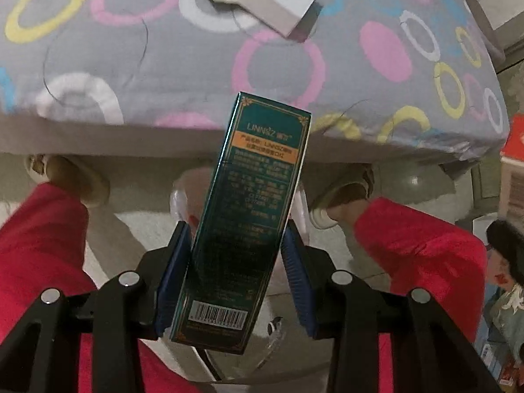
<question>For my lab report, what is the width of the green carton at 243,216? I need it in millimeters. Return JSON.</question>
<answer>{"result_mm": 34}</answer>
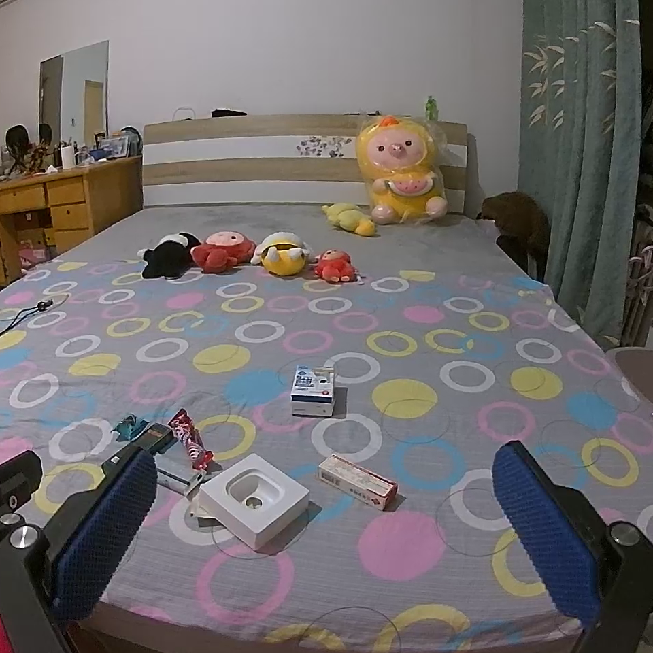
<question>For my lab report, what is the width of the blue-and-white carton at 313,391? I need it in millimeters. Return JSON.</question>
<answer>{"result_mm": 69}</answer>
